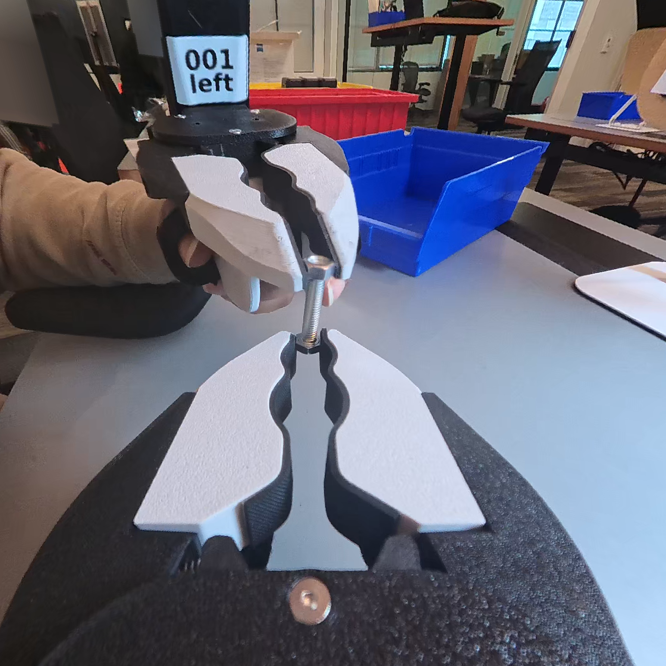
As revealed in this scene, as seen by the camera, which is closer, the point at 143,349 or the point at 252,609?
the point at 252,609

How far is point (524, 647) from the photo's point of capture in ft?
0.144

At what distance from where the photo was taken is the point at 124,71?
243.2 cm

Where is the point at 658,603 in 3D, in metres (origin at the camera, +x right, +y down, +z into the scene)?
(0.145, 0.123, 0.158)

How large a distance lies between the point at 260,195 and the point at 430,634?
0.131 m

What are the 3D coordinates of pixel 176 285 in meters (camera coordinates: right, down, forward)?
(-0.155, -0.045, 0.331)

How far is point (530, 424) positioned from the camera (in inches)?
9.45

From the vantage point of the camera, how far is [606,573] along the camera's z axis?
167mm

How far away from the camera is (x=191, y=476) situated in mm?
68

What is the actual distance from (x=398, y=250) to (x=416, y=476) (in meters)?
0.358

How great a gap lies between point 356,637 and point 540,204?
28.92 inches

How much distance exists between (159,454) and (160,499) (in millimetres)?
12

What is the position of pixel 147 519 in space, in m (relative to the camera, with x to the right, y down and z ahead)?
(-0.035, 0.035, 0.059)

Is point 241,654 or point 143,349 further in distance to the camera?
point 143,349

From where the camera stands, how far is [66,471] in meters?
0.190

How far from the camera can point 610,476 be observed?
21.1 cm

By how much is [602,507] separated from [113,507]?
0.239 m

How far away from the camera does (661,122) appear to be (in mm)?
343

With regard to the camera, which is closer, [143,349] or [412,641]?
[412,641]

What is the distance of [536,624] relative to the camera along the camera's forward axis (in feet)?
0.163

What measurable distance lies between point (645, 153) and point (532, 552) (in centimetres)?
212.5
